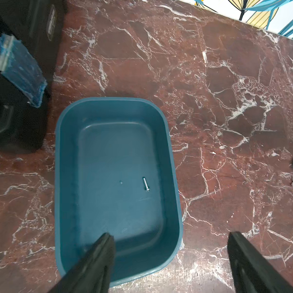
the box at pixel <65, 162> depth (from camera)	239 mm
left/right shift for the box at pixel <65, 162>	left 154 mm
